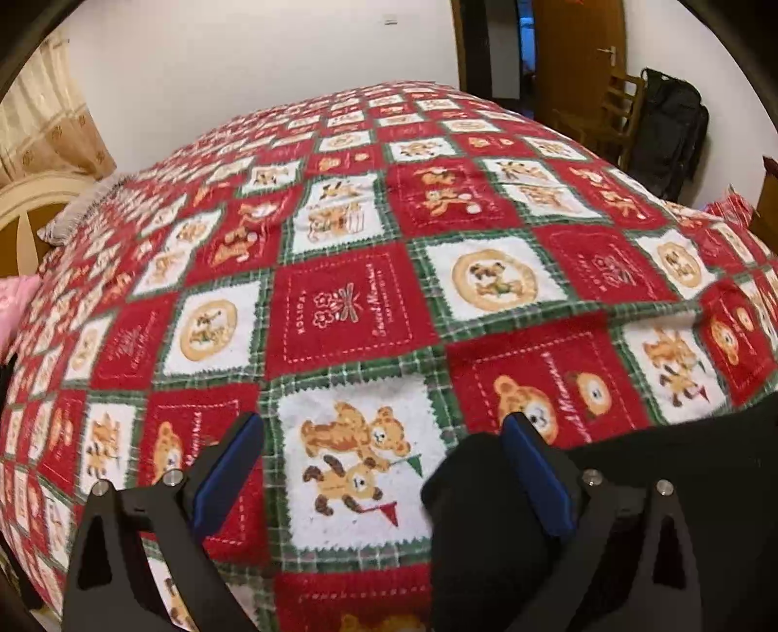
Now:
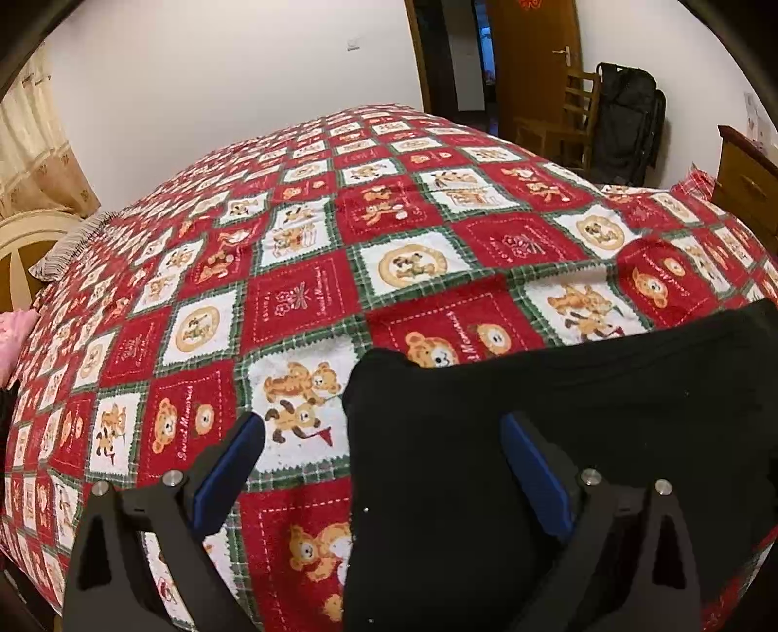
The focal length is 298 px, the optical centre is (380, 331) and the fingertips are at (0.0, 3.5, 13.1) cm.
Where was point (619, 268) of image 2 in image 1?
[705, 315]
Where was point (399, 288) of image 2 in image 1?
[487, 313]
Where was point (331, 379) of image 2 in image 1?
[397, 435]
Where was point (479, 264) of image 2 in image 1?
[572, 289]
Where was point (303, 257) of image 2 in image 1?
[348, 247]
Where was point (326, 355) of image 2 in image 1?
[389, 398]
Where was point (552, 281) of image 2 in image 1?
[648, 323]
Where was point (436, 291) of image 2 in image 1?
[532, 323]
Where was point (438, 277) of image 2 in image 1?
[534, 304]
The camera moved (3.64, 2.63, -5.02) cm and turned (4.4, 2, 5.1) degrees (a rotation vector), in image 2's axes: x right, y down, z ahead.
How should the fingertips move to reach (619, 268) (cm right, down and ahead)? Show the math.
Match in image 1: (705, 315)
Lens distortion: too large to triangulate
Estimated depth ≈ 17.1 cm
Right of the camera ≈ 18.5 cm
Down from the camera ≈ -4.9 cm
Offset = (right, down, depth) − fingertips = (18.5, -4.9, 17.1) − (0.0, 3.5, 13.1) = (18.5, -8.4, 4.0) cm
Is that point where the fingertips would close? no
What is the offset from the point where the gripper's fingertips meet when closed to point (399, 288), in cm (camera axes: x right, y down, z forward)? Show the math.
Match in image 1: (487, 313)
Lens distortion: small
Without the rotation = (487, 313) rotated by (-4.4, -2, -5.1) degrees = (474, 327)
Disparity in x = 474 − 399 = 75 px
Pixels from centre = 474 − 380 = 94 px
Depth = (focal length × move right − pixels from centre × move ahead) ÷ disparity = (298 × 3.64 − 94 × (-5.02)) ÷ 75 = (1084.72 − (-471.88)) ÷ 75 = 1556.6 ÷ 75 = 20.8 cm
Right of the camera = (x − centre x) × depth ÷ focal length = (399 − 380) × 20.8 ÷ 298 = 1.3 cm
Down from the camera = (y − centre y) × depth ÷ focal length = (288 − 331) × 20.8 ÷ 298 = -3.0 cm
Offset = (right, down, depth) − fingertips = (1.3, -3.0, 20.8) − (0.0, 3.5, 13.1) = (1.3, -6.5, 7.7) cm
Is that point where the fingertips would close? no
